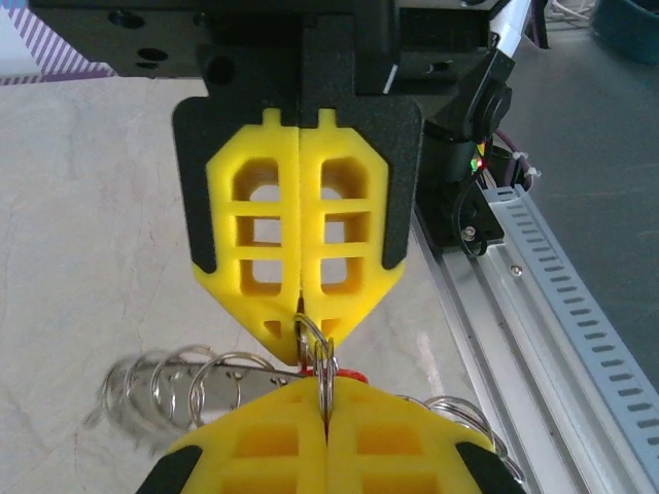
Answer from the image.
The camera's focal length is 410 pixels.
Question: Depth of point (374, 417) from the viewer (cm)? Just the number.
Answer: 7.2

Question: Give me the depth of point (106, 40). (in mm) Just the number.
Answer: 86

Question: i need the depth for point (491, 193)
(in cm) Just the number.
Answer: 41.4

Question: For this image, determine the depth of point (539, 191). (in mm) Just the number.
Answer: 413

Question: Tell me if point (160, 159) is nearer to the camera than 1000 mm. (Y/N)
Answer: Y

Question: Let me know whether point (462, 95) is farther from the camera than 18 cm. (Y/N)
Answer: Y

